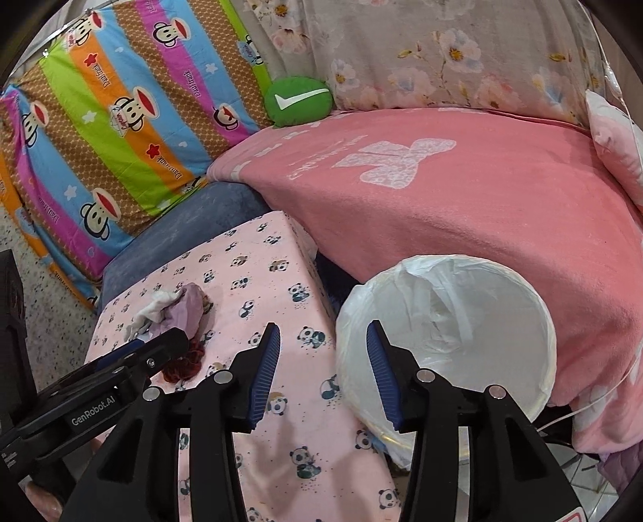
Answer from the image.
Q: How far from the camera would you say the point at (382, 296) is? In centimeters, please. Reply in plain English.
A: About 30.5 centimeters.
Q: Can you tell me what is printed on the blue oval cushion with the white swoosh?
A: The oval item with the white swoosh is green, not blue, and the swoosh is the only marking plain to see on it.
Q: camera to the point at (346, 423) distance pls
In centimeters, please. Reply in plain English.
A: Roughly 20.4 centimeters.
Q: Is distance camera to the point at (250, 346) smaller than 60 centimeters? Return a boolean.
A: true
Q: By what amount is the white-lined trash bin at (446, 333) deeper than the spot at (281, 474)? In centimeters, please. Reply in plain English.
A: About 19.5 centimeters further away.
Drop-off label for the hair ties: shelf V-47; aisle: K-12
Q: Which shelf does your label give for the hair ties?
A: Shelf V-47
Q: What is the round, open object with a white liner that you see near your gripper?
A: It is a trash bin lined with a white plastic bag.
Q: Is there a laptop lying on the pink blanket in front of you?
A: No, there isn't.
